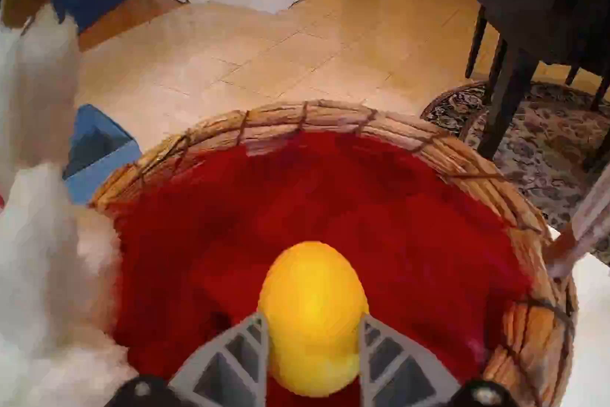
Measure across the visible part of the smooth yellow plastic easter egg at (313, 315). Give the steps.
True size ~ 5.5 cm
Endpoints: (299, 243), (330, 394)
Apparent size = sqrt((330 - 299)**2 + (394 - 243)**2) = 154 px
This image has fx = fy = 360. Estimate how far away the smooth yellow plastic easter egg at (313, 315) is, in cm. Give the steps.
Distance from the camera = focal length * true size / apparent size = 360 * 5.5 / 154 = 12.9 cm
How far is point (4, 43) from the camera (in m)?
0.07
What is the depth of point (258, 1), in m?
2.69
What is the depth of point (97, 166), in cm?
109.5
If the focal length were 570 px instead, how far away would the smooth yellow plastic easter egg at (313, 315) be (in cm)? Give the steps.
Distance from the camera = focal length * true size / apparent size = 570 * 5.5 / 154 = 20.4 cm
